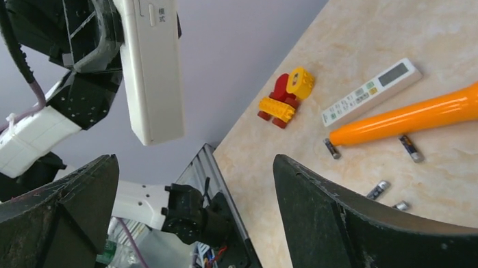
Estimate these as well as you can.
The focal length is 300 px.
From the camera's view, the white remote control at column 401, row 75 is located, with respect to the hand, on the right.
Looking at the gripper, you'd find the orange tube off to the right in this shot.
